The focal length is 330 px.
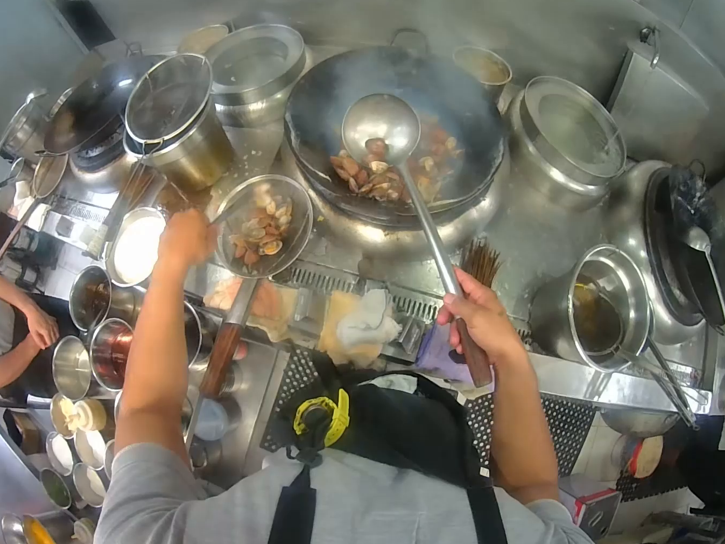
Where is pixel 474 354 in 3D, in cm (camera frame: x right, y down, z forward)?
(15.3, 10.9, 41.7)

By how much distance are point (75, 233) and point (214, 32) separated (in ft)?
2.71

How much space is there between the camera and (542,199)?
75.9 centimetres

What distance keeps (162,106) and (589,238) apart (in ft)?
3.71

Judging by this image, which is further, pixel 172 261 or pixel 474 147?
pixel 474 147

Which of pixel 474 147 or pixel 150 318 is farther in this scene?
pixel 474 147

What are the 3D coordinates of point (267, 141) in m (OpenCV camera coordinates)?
(-0.247, -0.351, 0.805)

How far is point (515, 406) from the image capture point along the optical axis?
36.0 centimetres

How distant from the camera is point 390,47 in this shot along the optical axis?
622mm

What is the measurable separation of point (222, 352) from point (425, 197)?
0.44 metres

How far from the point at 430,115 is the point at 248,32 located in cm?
62.8

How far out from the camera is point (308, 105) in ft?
2.02

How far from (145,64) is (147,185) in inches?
17.84

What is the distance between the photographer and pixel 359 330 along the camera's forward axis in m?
0.56

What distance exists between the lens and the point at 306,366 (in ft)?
4.48

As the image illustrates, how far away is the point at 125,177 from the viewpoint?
2.529 feet

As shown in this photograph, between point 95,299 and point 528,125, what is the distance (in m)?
1.19

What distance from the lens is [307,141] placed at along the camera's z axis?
607 mm

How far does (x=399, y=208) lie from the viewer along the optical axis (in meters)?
0.58

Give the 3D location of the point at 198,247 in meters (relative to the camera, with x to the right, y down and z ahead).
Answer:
(-0.223, -0.033, 0.410)
